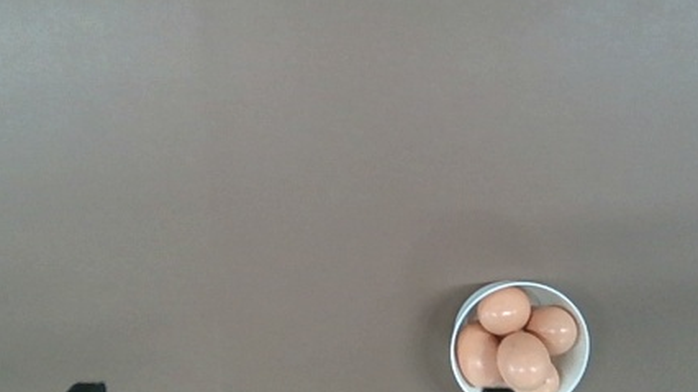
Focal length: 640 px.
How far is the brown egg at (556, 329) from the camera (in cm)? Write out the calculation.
Real size ≈ 4.2 cm
Endpoints: (535, 308), (572, 345)
Apparent size = √((572 − 535)² + (345 − 308)²) = 52 px
Distance from the camera = focal length × real size ÷ apparent size = 640 × 4.2 ÷ 52 = 51.7 cm
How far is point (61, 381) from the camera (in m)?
0.58
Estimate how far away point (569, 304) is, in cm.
53.8
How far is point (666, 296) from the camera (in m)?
0.58
